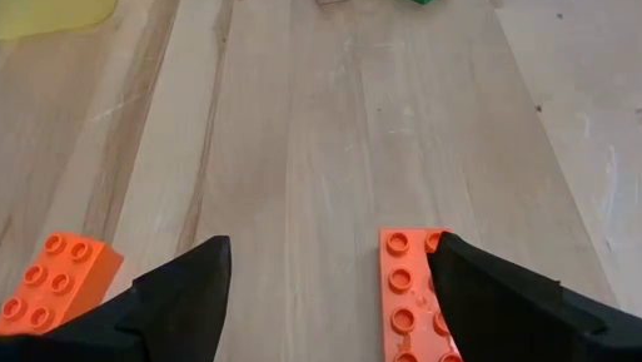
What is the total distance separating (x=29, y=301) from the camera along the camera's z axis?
17.5cm

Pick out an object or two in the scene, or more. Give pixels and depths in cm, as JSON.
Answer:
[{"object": "flat orange plate", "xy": [419, 316], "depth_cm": 15.8}]

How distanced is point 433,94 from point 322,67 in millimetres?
74

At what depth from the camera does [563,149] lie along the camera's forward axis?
0.708 feet

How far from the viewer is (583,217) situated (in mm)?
194

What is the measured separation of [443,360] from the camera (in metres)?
0.15

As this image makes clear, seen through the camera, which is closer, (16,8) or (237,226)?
(237,226)

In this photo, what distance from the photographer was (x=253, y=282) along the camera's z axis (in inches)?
7.53

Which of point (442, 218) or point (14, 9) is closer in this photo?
point (442, 218)

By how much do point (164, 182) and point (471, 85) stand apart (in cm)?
18.9

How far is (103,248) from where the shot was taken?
189 mm

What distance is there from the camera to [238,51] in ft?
0.93

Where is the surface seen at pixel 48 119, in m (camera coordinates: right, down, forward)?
(-0.189, -0.042, 0.267)

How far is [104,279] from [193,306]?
0.15 meters

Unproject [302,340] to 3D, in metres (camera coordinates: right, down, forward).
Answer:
(-0.008, 0.069, 0.175)

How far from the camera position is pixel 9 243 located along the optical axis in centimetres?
21.5

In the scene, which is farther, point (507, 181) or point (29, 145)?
point (29, 145)

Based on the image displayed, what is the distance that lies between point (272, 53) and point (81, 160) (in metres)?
0.14
